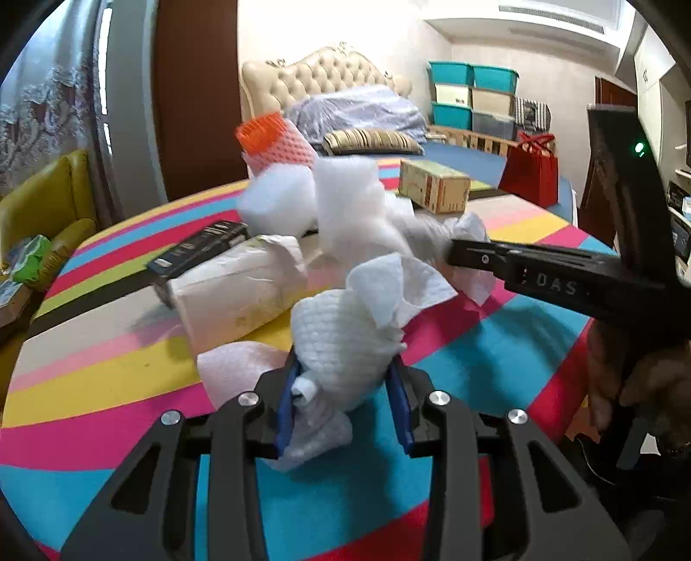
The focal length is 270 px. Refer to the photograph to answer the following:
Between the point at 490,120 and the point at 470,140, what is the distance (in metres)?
0.40

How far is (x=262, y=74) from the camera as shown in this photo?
4.667ft

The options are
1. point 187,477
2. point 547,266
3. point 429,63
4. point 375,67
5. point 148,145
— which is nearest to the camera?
point 187,477

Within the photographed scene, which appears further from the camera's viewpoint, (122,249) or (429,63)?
(429,63)

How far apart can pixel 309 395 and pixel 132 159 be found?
5.372 ft

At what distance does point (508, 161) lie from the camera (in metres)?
0.74

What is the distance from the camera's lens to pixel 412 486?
8.1 centimetres

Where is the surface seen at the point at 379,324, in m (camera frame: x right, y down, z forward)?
(0.012, 0.014, 0.094)

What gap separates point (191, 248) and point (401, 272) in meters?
0.15

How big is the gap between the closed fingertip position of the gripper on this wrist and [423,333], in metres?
0.05

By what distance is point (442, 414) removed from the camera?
0.07 m

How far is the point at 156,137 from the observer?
52.0cm

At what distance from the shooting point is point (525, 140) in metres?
0.69

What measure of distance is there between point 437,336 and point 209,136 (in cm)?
79.8

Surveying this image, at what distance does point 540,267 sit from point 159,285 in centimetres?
22.6

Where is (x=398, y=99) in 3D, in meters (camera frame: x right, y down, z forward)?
(0.448, -1.546, 1.794)

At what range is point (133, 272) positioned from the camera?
0.711 feet

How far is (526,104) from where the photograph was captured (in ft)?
5.98

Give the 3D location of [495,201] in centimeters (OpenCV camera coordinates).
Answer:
(23.6, -13.0, 35.5)

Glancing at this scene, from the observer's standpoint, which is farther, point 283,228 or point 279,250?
point 283,228

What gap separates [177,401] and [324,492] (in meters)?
0.09

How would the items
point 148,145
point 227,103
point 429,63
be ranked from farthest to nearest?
point 429,63
point 148,145
point 227,103

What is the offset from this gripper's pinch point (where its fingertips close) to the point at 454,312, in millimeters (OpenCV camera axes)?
(72, -17, 33)

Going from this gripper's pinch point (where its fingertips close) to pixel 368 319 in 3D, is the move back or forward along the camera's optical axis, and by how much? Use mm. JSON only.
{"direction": "back", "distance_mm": 34}

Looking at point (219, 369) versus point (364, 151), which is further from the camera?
point (364, 151)

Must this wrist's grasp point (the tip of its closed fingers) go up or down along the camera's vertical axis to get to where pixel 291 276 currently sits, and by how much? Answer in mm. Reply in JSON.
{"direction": "up", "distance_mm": 39}

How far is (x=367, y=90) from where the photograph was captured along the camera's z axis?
1.70 m
